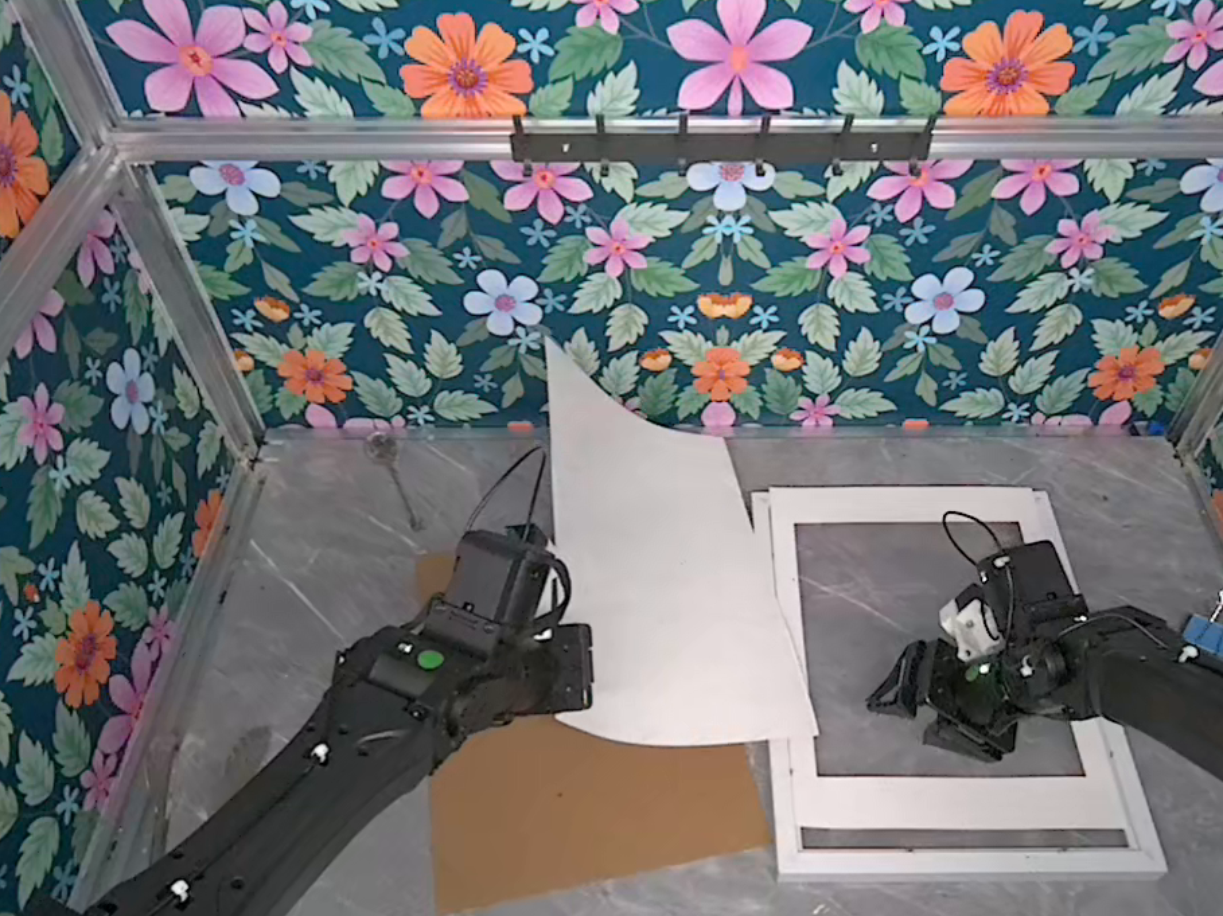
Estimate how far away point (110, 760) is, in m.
0.987
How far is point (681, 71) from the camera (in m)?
0.908
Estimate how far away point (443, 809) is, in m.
0.934
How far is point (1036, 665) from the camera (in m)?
0.704
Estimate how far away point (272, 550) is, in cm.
112.4
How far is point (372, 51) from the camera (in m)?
0.891
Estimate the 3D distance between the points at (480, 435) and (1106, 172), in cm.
77.3
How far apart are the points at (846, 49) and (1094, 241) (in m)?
0.359
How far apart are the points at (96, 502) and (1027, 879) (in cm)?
94.6
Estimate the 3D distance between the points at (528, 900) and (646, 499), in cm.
44.4
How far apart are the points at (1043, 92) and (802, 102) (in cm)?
22.6
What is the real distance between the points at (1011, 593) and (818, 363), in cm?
48.9
